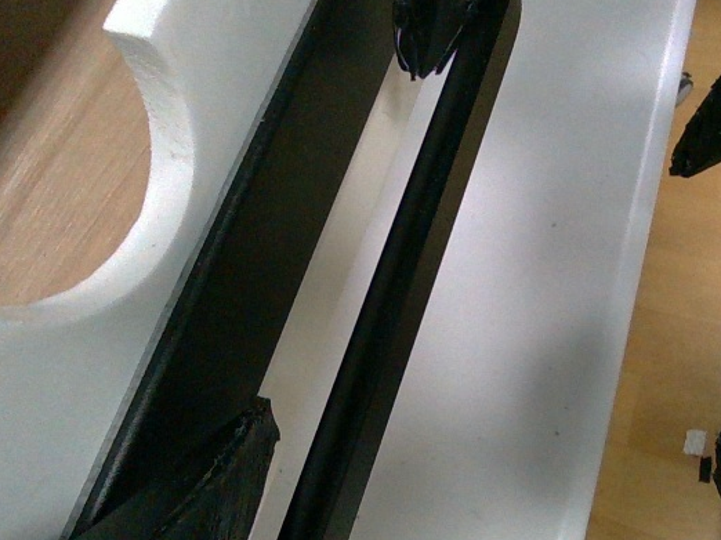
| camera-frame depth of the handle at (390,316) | 0.103m |
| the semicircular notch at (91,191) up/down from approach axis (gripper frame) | 0.005m up |
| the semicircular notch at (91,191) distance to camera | 0.192m |
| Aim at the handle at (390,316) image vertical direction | up |
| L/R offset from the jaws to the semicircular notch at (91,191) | 0.130m left |
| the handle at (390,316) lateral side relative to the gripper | left |
